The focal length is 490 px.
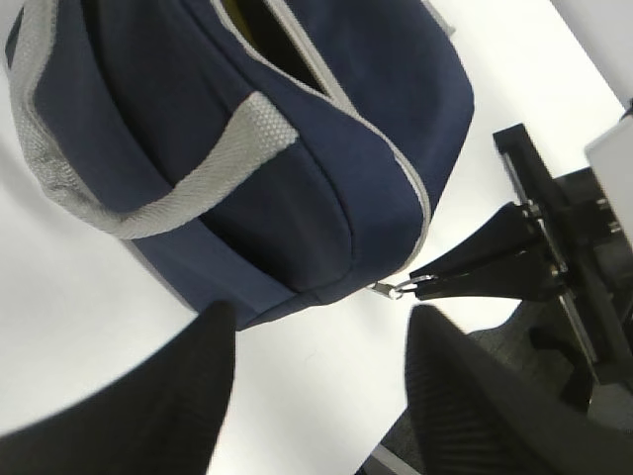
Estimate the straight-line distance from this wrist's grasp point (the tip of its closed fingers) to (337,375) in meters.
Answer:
0.27

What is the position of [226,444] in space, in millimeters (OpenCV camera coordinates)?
(-60, 149, 326)

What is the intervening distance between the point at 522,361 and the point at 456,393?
4.279 feet

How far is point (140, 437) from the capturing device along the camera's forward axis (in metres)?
0.06

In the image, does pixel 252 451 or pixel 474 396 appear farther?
pixel 252 451

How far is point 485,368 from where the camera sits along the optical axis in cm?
8.7

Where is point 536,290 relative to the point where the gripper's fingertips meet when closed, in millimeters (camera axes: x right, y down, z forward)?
(102, 1, 113)

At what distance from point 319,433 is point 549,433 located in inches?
12.37

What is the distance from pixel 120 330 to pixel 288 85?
0.24 meters

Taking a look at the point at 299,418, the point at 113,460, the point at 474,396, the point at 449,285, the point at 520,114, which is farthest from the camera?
the point at 520,114

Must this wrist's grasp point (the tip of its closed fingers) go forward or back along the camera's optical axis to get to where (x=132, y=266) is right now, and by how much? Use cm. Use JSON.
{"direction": "forward", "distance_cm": 21.1}

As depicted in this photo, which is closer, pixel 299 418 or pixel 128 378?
pixel 128 378

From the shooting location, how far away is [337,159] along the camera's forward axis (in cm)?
14.3

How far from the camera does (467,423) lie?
8.2cm

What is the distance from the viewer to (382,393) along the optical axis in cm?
38.2

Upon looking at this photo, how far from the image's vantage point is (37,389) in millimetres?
291

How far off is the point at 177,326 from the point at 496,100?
1.299 ft

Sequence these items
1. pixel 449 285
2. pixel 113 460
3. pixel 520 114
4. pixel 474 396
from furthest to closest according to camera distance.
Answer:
1. pixel 520 114
2. pixel 449 285
3. pixel 474 396
4. pixel 113 460

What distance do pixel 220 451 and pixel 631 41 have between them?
641 millimetres

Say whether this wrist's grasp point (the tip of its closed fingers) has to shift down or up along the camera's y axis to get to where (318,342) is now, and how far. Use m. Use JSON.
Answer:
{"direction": "down", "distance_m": 0.061}

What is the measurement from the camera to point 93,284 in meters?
0.32

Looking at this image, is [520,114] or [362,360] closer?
[362,360]

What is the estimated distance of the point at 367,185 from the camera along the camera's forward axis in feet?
0.48

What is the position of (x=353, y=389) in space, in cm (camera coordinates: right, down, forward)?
(2.8, 12.8, 37.3)

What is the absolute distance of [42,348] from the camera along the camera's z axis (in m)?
0.30

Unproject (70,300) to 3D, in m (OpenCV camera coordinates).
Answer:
(-0.156, 0.050, 0.311)

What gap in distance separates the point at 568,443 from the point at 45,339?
1.021 feet
